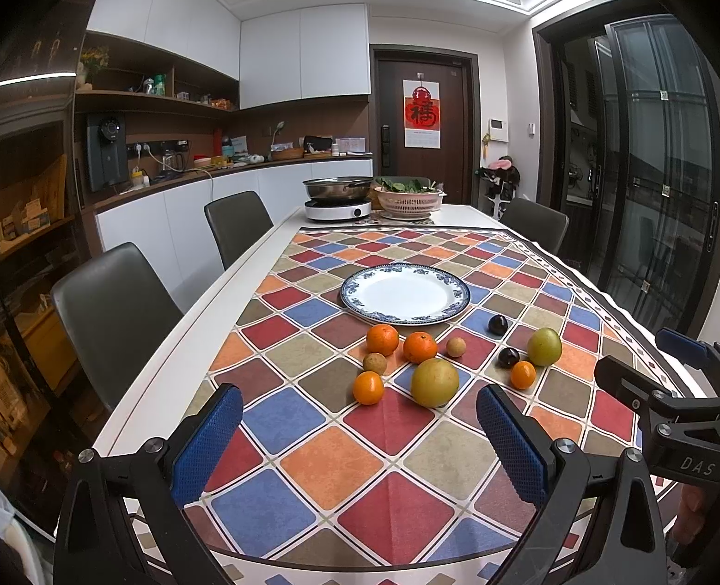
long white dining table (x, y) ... (186, 360)
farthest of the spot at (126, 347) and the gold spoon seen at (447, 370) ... Not in the image
